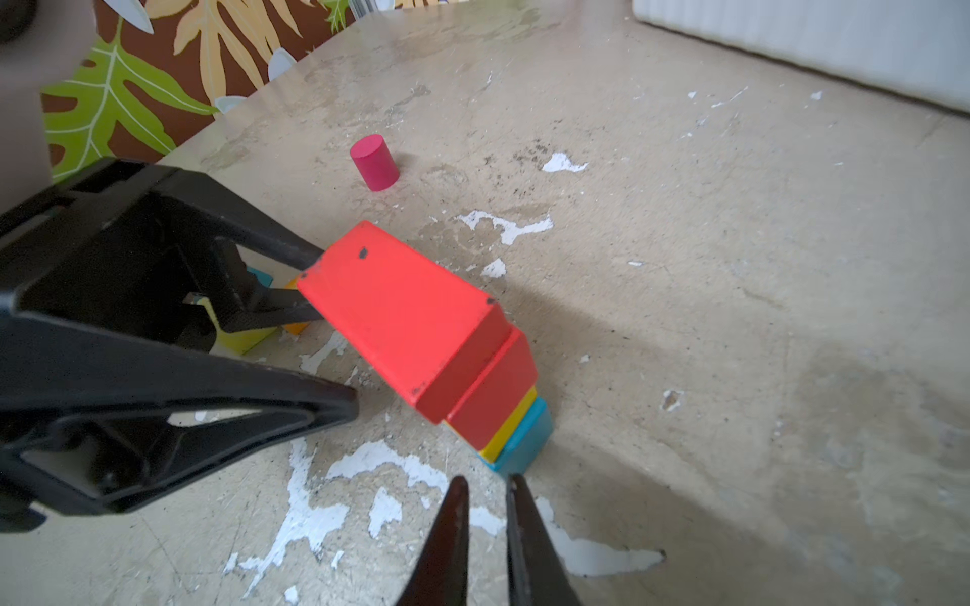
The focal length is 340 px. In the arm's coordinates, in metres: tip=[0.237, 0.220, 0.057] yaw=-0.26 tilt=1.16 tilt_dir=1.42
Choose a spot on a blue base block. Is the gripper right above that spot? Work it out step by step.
Blue base block: at (533, 432)
Spot straight below the gripper: (513, 523)
Error right in the picture ≈ 0.014 m
Error up in the picture ≈ 0.024 m
Picture right, in the arm's axes = (cos(yaw), sin(yaw)) = (cos(-0.26), sin(-0.26)) = (0.966, -0.257)
Picture up, in the arm's axes = (-sin(yaw), cos(yaw)) = (0.257, 0.966)
Move = error right × picture right + error up × picture up = 0.014 × (0.966, -0.257) + 0.024 × (0.257, 0.966) = (0.020, 0.020) m
Goal = tip + move = (0.237, 0.220) + (0.020, 0.020) = (0.257, 0.240) m
Distance to move = √(0.020² + 0.020²) = 0.028 m
Lined up (within 0.02 m)? 0.028 ≥ 0.02, so no
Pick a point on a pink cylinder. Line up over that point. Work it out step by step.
Pink cylinder: at (369, 152)
Spot straight below the gripper: (513, 523)
Error right in the picture ≈ -0.092 m
Error up in the picture ≈ 0.232 m
Picture right, in the arm's axes = (cos(yaw), sin(yaw)) = (cos(-0.26), sin(-0.26)) = (0.966, -0.257)
Picture up, in the arm's axes = (-sin(yaw), cos(yaw)) = (0.257, 0.966)
Move = error right × picture right + error up × picture up = -0.092 × (0.966, -0.257) + 0.232 × (0.257, 0.966) = (-0.029, 0.248) m
Goal = tip + move = (0.237, 0.220) + (-0.029, 0.248) = (0.208, 0.468) m
Distance to move = √((-0.029)² + 0.248²) = 0.250 m
Lined up already (within 0.02 m)? 0.250 ≥ 0.02, so no
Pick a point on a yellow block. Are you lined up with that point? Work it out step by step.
Yellow block: at (490, 453)
Spot straight below the gripper: (513, 523)
Error right in the picture ≈ 0.001 m
Error up in the picture ≈ 0.014 m
Picture right, in the arm's axes = (cos(yaw), sin(yaw)) = (cos(-0.26), sin(-0.26)) = (0.966, -0.257)
Picture up, in the arm's axes = (-sin(yaw), cos(yaw)) = (0.257, 0.966)
Move = error right × picture right + error up × picture up = 0.001 × (0.966, -0.257) + 0.014 × (0.257, 0.966) = (0.005, 0.013) m
Goal = tip + move = (0.237, 0.220) + (0.005, 0.013) = (0.242, 0.233) m
Distance to move = √(0.005² + 0.013²) = 0.014 m
Lined up (within 0.02 m)? 0.014 < 0.02, so yes
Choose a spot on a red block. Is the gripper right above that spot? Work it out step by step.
Red block: at (429, 329)
Spot straight below the gripper: (513, 523)
Error right in the picture ≈ -0.002 m
Error up in the picture ≈ 0.025 m
Picture right, in the arm's axes = (cos(yaw), sin(yaw)) = (cos(-0.26), sin(-0.26)) = (0.966, -0.257)
Picture up, in the arm's axes = (-sin(yaw), cos(yaw)) = (0.257, 0.966)
Move = error right × picture right + error up × picture up = -0.002 × (0.966, -0.257) + 0.025 × (0.257, 0.966) = (0.004, 0.025) m
Goal = tip + move = (0.237, 0.220) + (0.004, 0.025) = (0.241, 0.245) m
Distance to move = √(0.004² + 0.025²) = 0.025 m
Lined up (within 0.02 m)? 0.025 ≥ 0.02, so no
